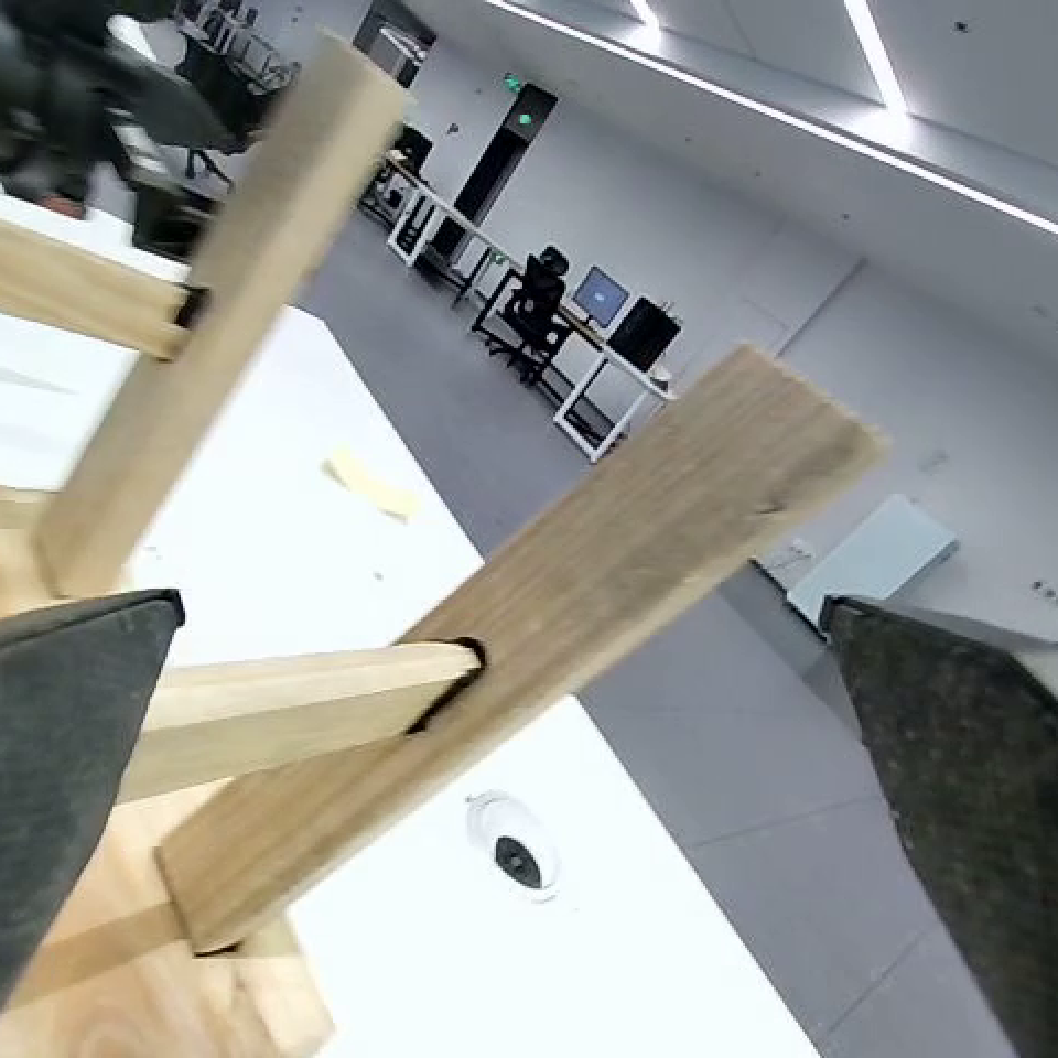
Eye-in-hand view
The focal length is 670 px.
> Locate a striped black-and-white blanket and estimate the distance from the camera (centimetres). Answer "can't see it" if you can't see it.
can't see it
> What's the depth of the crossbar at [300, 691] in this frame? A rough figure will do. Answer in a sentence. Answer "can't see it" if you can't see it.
The distance from the camera to the crossbar at [300, 691] is 14 cm.
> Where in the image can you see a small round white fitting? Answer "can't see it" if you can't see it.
[510, 851]
